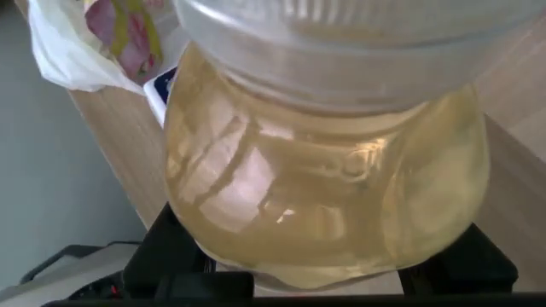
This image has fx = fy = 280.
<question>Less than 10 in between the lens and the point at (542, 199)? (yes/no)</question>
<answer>no</answer>
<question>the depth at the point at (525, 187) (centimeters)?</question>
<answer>37.7 cm, roughly.</answer>
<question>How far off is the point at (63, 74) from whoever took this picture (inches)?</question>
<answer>It's about 13.6 in away.</answer>
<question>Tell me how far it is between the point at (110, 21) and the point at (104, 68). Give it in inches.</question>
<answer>It's about 2.2 in.</answer>
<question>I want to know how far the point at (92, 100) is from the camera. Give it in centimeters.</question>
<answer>38.5 cm, roughly.</answer>
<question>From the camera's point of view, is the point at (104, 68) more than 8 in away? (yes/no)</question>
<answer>yes</answer>
